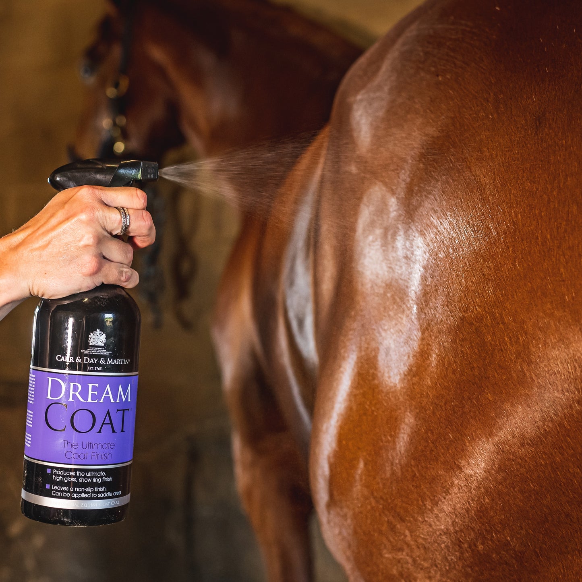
Q: How wide should I open the fingers to get around the spray bottle at (82, 386)?
A: 3.2 inches
Q: Tell me the actual length of the spray bottle at (82, 386).
A: My estimate is 11.0 inches.
Q: Set the gripper width for the bottle label at (79, 438): how wide is it?
A: Approximately 3.2 inches.
